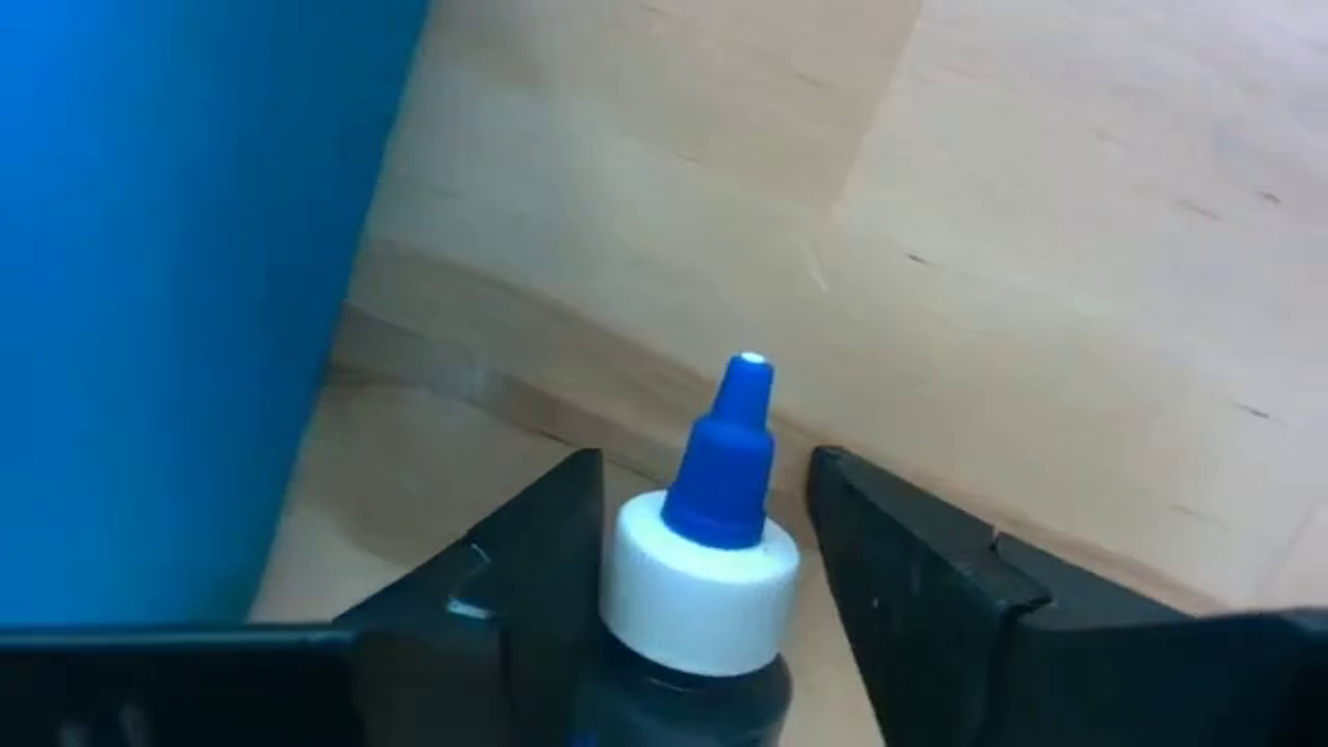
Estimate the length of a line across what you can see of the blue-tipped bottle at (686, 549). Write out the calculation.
Actual size ≈ 2.6 cm
Edge pixels: (610, 545), (798, 557)
Size in pixels = sqrt((798 - 610)^2 + (557 - 545)^2) = 188 px
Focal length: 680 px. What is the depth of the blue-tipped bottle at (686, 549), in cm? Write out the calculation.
Depth = focal length * actual size / size in pixels = 680 * 2.6 / 188 = 9.4 cm
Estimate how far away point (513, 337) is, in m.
0.113
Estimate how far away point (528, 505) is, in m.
0.084
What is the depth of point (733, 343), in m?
0.107
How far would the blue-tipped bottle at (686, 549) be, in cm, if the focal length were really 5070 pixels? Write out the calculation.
Depth = focal length * actual size / size in pixels = 5070 * 2.6 / 188 = 70.1 cm
